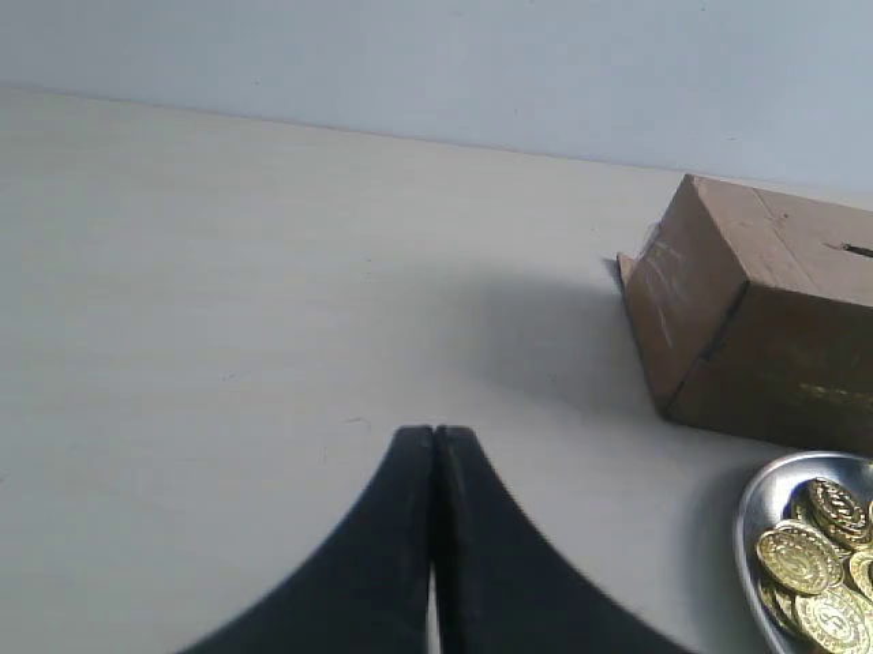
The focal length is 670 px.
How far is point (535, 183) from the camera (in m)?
0.65
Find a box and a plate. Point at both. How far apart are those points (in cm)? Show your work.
Box: pixel (750, 282), depth ~ 34.7 cm
Plate: pixel (765, 497), depth ~ 35.7 cm
Difference in the image plane ~ 11.4 cm
Depth difference = 35.7 - 34.7 = 1.0 cm
Total distance = sqrt(difference in the image plane**2 + depth difference**2) = sqrt(11.4**2 + 1.0**2) = 11.4 cm
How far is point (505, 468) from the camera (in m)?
0.35
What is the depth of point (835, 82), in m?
0.70
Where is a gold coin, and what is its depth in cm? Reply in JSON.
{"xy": [795, 559], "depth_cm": 32.6}
